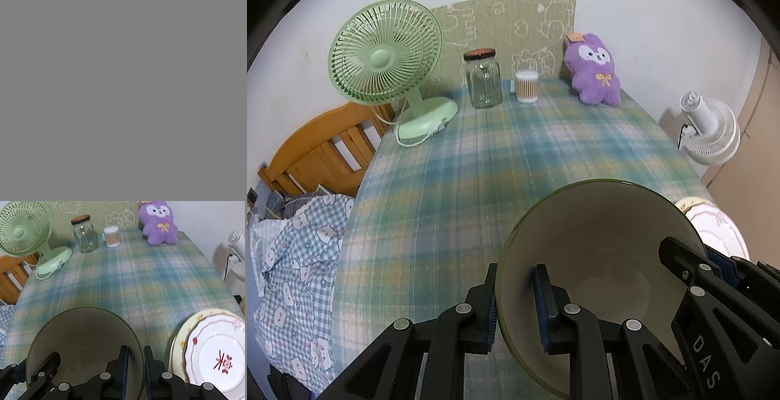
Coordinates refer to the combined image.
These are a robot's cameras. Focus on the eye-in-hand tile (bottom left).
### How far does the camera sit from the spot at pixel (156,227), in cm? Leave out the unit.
42.1

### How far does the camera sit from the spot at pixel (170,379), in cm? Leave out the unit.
6.7

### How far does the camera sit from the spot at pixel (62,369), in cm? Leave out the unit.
13.8

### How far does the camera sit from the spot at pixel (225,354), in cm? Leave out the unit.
17.7

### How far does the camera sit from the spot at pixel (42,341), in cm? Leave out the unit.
12.8

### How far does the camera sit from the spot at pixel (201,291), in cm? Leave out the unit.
30.5

